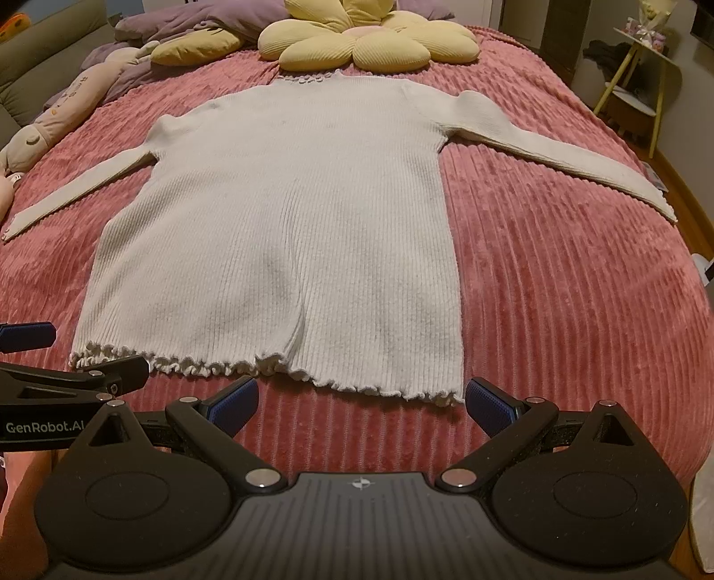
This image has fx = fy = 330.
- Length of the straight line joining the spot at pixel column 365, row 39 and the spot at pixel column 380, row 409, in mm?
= 689
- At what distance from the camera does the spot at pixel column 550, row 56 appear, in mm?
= 2424
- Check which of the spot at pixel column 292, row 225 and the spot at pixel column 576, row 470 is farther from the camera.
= spot at pixel column 292, row 225
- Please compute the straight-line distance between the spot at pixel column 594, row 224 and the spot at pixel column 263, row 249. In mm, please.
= 337
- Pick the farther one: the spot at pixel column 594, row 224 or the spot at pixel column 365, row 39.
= spot at pixel column 365, row 39
